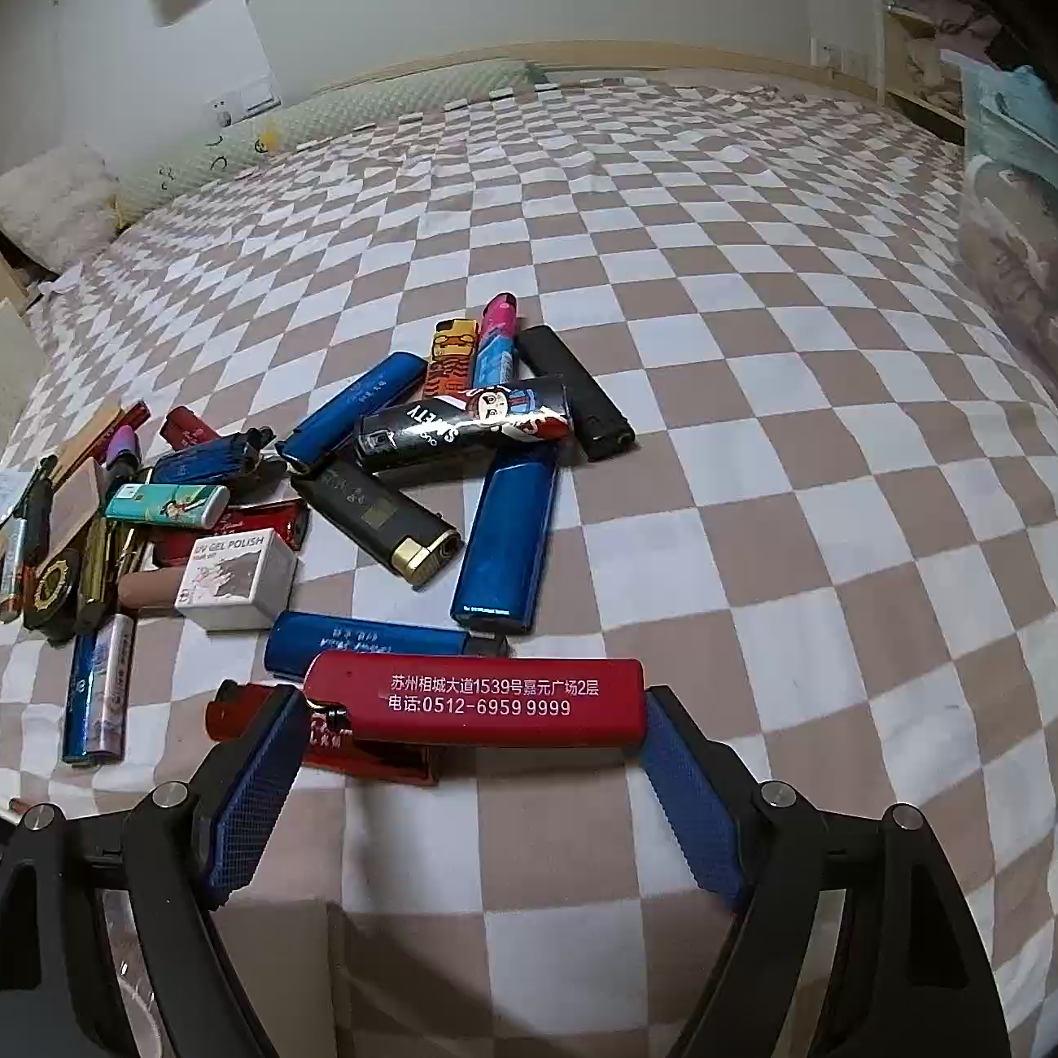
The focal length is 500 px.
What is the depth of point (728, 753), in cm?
8.3
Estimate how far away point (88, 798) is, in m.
0.143
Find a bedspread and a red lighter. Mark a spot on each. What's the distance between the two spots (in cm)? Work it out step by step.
Bedspread: at (796, 286), depth ≈ 20.9 cm
Red lighter: at (478, 701), depth ≈ 10.7 cm
Gap in the image plane ≈ 25.8 cm
Depth gap = 20.9 − 10.7 = 10.2 cm
Distance = √(gap in the image plane² + depth gap²) = √(25.8² + 10.2²) = 27.7 cm
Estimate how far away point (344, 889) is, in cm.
11.6
